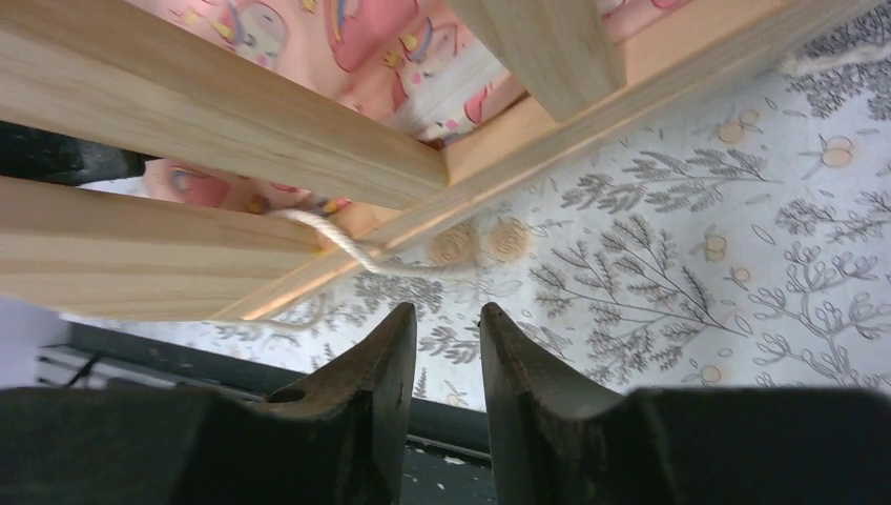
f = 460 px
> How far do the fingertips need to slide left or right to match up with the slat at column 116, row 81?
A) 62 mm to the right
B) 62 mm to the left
B
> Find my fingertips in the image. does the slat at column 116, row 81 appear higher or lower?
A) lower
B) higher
B
